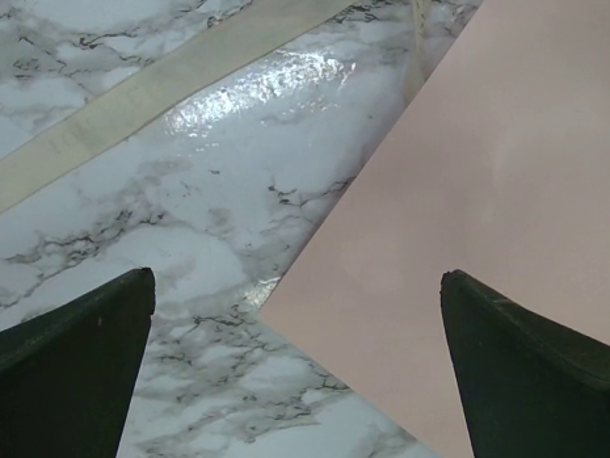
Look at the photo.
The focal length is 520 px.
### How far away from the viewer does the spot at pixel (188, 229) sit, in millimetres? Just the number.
297

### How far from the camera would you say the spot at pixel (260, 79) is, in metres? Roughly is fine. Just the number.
0.27

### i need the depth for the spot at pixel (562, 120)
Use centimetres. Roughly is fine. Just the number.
27

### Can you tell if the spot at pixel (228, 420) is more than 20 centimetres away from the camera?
Yes

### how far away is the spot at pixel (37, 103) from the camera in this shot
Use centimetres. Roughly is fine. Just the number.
28

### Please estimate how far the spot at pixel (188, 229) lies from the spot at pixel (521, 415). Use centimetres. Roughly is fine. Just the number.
23

